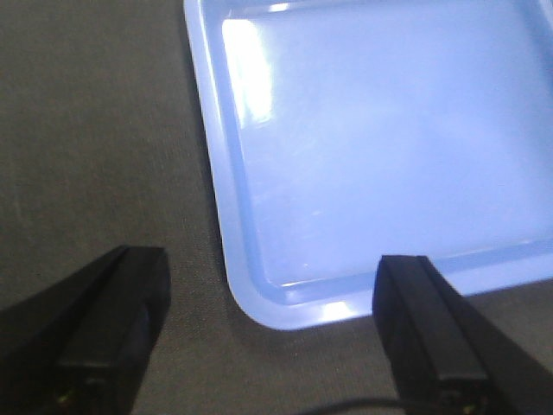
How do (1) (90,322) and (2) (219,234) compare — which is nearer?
(1) (90,322)

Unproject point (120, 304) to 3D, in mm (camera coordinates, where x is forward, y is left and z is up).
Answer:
(86, 29, -23)

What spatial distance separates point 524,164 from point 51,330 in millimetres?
353

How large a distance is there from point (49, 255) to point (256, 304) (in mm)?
144

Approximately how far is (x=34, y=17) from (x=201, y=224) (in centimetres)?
21.7

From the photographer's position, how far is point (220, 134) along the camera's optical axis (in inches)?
11.45

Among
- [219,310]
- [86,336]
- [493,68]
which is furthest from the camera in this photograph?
[493,68]

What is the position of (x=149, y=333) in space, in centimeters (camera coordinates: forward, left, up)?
(9.6, 2.6, -3.2)

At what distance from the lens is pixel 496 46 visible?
362 millimetres

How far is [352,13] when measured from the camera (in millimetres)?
362

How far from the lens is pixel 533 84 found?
1.159 ft

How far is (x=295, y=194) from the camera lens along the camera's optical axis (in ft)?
1.011

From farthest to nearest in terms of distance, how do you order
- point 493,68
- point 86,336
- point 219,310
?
point 493,68 > point 219,310 > point 86,336

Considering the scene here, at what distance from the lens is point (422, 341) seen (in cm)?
7.9

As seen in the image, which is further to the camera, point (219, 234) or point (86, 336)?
point (219, 234)

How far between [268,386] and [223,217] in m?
0.111

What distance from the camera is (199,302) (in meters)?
0.281

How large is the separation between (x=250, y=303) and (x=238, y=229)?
0.049m

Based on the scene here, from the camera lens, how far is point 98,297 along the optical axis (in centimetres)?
8.8

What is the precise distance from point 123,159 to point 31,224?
0.077 meters

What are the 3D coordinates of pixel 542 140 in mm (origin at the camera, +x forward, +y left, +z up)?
(338, -216, 37)

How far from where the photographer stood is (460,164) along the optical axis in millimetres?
328
